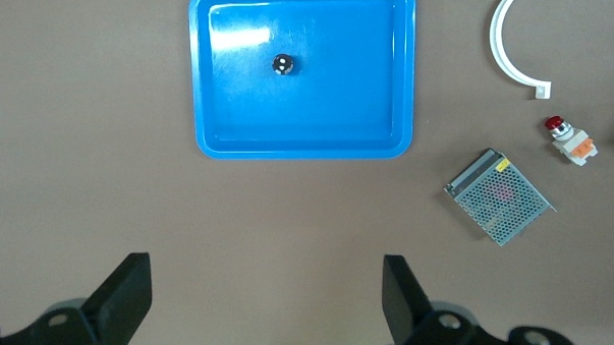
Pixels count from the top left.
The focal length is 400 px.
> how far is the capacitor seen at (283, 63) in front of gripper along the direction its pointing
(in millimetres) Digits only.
424
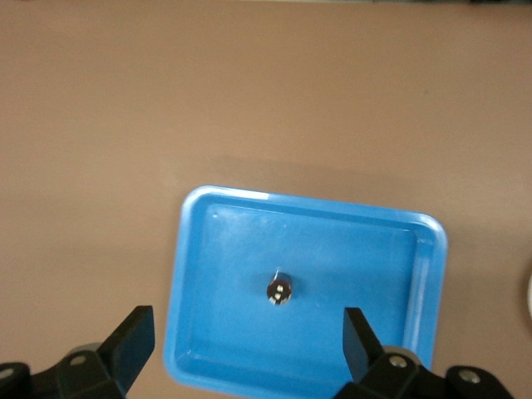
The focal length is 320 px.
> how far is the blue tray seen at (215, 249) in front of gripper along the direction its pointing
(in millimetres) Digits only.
278
